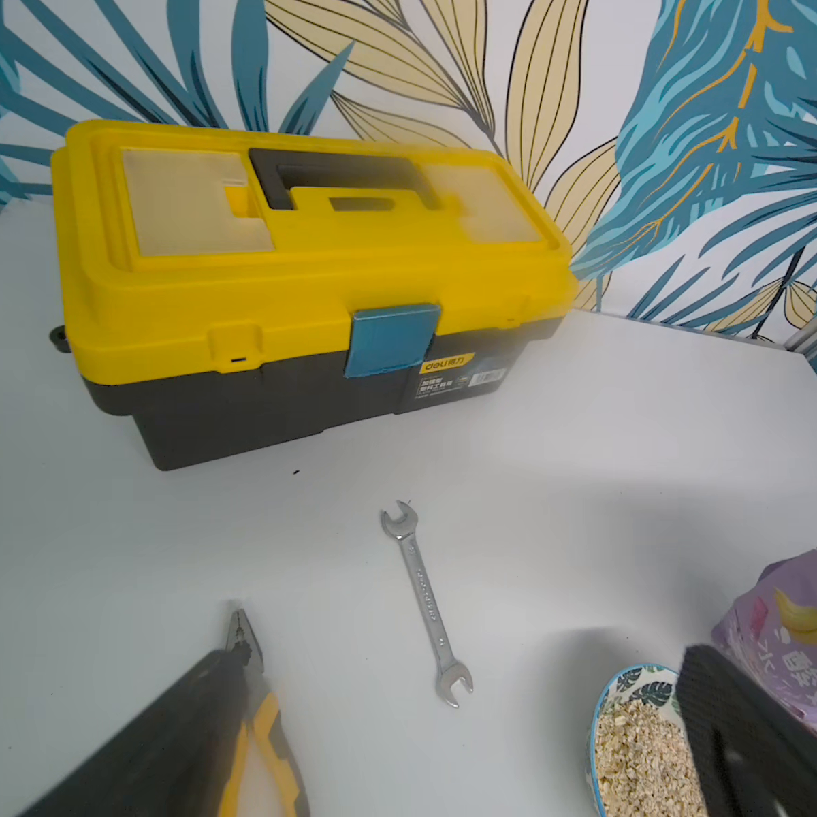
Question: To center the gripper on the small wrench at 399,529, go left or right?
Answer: Left, judging by the image.

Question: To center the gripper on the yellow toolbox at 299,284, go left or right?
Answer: Left, judging by the image.

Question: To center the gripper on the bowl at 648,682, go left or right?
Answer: Right, judging by the image.

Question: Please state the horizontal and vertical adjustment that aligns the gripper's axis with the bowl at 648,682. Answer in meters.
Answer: It's 0.141 meters right and 0.239 meters down in the gripper's frame.

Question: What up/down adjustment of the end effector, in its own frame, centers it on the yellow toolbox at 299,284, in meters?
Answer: It's 0.026 meters up.

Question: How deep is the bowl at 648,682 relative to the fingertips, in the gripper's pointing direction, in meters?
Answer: About 0.155 meters.

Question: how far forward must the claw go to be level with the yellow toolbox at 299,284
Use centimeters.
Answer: It's 20.6 centimeters.

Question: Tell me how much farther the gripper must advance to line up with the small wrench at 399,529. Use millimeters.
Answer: Roughly 238 millimeters.

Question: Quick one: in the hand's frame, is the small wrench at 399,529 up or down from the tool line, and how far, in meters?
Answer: The gripper should go 0.174 meters down.

